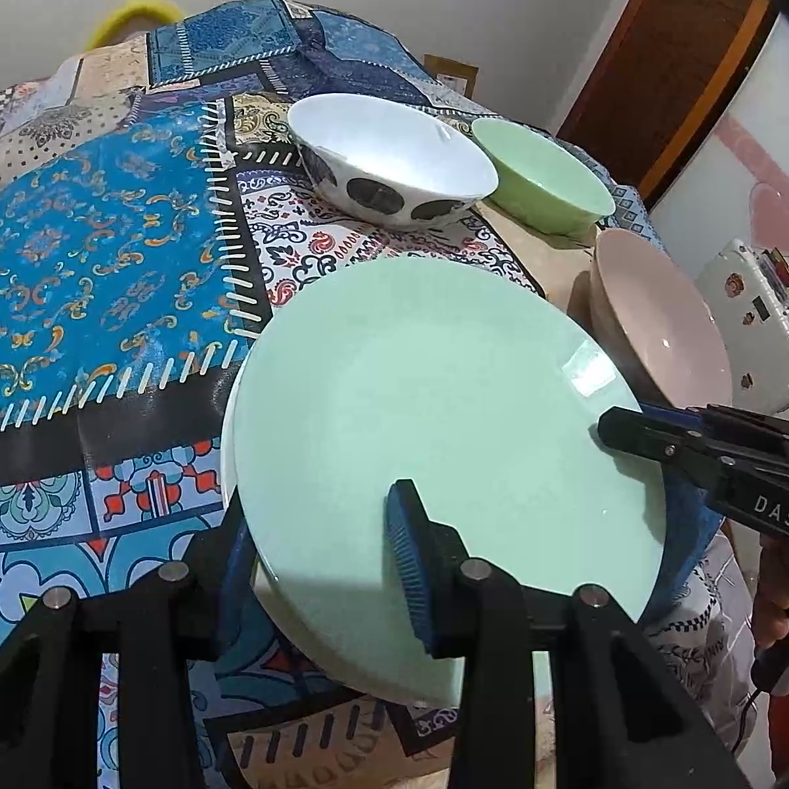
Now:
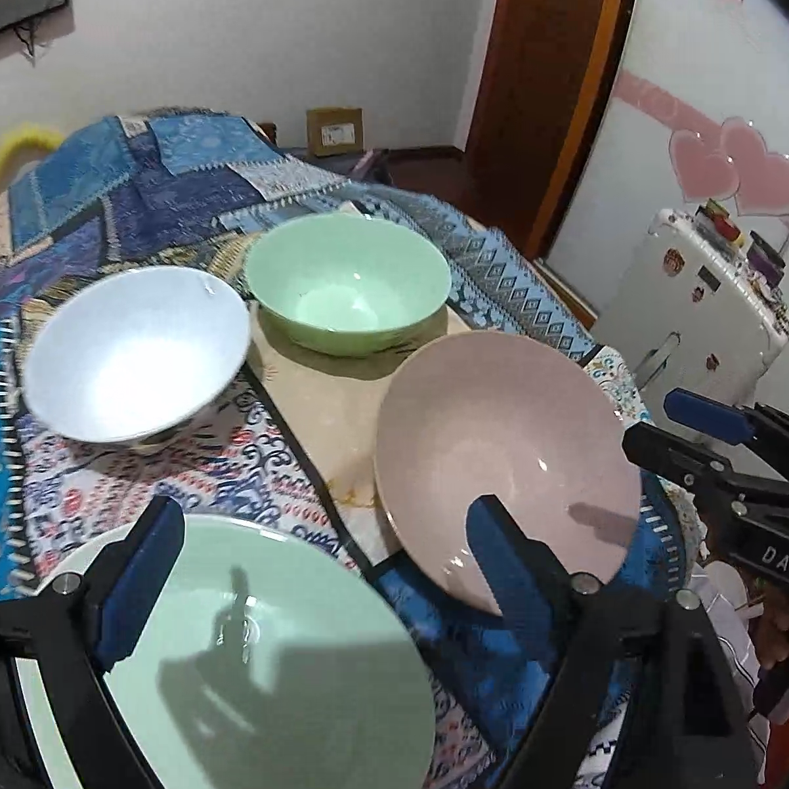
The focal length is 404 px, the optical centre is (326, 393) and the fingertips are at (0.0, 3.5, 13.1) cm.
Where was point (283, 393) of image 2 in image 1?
[502, 229]
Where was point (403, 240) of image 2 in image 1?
[575, 165]
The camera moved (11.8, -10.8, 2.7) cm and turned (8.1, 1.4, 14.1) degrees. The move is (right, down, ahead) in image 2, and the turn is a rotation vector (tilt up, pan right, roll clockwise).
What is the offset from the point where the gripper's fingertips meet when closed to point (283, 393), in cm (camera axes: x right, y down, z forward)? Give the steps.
In image 1: (502, 229)
Lens distortion: too large to triangulate
Depth by eye: about 24.7 cm
Right of the camera = (x - centre x) * depth / focal length = (283 - 326) * 24.7 / 404 = -2.6 cm
Down from the camera = (y - centre y) * depth / focal length = (393 - 393) * 24.7 / 404 = 0.0 cm
Offset = (right, down, depth) - fingertips = (-2.6, 0.0, 24.7) - (0.0, 3.5, 13.1) = (-2.6, -3.5, 11.6) cm
Would the fingertips close on that exact spot? no
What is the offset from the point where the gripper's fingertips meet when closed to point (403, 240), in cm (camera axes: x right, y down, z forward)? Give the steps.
In image 1: (575, 165)
Lens distortion: too large to triangulate
Depth by eye: about 30.3 cm
Right of the camera: about 6.1 cm
Down from the camera: about -12.2 cm
Offset = (right, down, depth) - fingertips = (6.1, -12.2, 30.3) - (0.0, 3.5, 13.1) = (6.1, -15.7, 17.2) cm
Would the fingertips close on that exact spot? no
